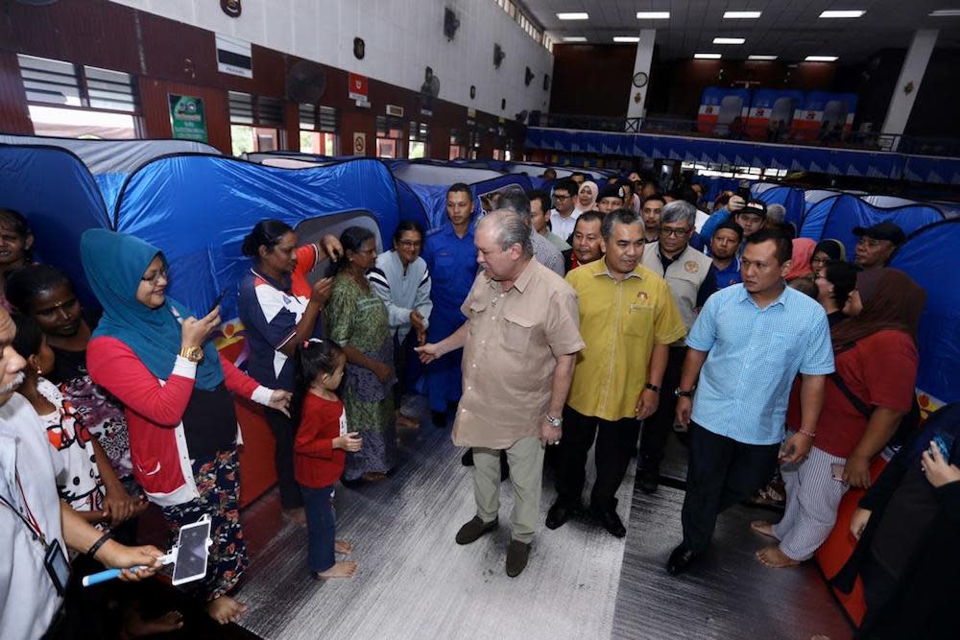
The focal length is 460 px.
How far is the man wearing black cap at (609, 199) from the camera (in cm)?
420.5
